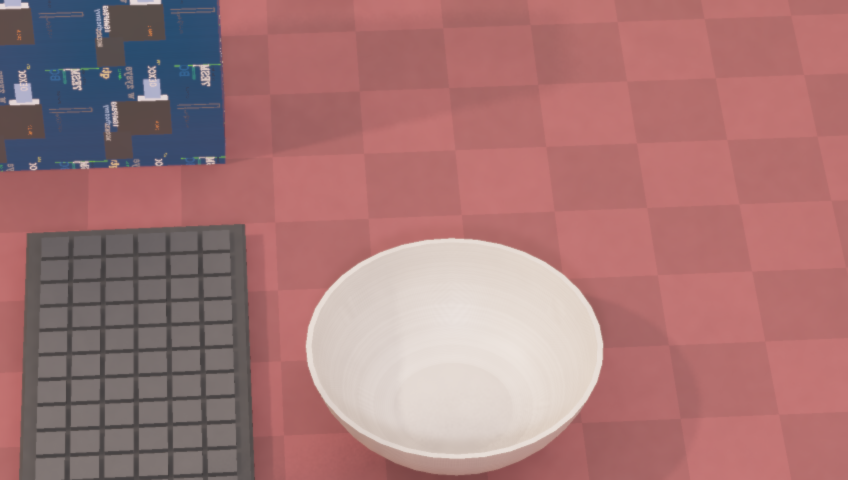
Prompt: Is the bowl at x=454, y=354 less than 3 m out from the lens? (Y/N)
Response: Y

Prompt: How far away from the viewer does the spot at x=44, y=53 sit? Use meters.
Response: 1.82

Prompt: What is the direct line distance between the bowl at x=454, y=354 and the spot at x=343, y=30? Use meters.
Response: 0.29

Prompt: I'd like the distance from the camera to the spot at x=286, y=423. Use meters.
Response: 1.75

Prompt: Give the depth of the spot at x=151, y=100 relative to the camera. Use meters.
Response: 1.86

Prompt: Along the viewing direction, how far away is the spot at x=579, y=103? Use meters.
Response: 1.94

